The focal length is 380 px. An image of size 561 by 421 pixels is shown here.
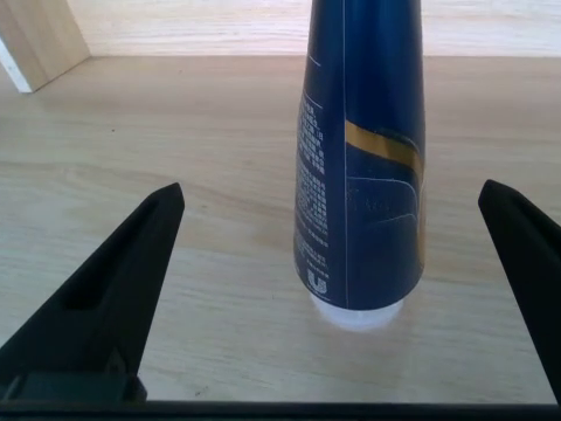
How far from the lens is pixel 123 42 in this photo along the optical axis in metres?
0.480

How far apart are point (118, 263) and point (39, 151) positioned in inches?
12.10

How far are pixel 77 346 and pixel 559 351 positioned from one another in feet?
0.322

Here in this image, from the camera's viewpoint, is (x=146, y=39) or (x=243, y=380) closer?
(x=243, y=380)

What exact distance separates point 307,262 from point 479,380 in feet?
0.290

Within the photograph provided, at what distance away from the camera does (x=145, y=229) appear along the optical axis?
98mm

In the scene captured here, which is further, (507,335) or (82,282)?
(507,335)

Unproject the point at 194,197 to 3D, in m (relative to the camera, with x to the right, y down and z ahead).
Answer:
(-0.057, -0.009, 0.264)

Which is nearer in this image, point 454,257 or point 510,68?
point 454,257

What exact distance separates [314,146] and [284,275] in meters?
0.112

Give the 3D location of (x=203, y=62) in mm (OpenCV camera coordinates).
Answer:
(-84, -164, 436)

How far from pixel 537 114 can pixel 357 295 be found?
250 mm

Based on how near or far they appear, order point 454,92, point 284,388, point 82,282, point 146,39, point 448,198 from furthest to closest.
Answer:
point 146,39, point 454,92, point 448,198, point 284,388, point 82,282

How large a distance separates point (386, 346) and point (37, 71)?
0.468m

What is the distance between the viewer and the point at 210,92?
1.229ft

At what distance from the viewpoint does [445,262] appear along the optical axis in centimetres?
19.9

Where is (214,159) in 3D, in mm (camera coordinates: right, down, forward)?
(-48, -38, 293)

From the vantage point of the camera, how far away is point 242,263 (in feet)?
0.708

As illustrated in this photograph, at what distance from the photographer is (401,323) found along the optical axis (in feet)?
0.580

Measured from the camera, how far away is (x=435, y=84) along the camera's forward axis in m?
0.336

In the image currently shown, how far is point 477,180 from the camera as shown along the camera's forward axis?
0.242m

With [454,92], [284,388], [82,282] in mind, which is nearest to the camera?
[82,282]

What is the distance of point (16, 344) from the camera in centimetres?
7.1
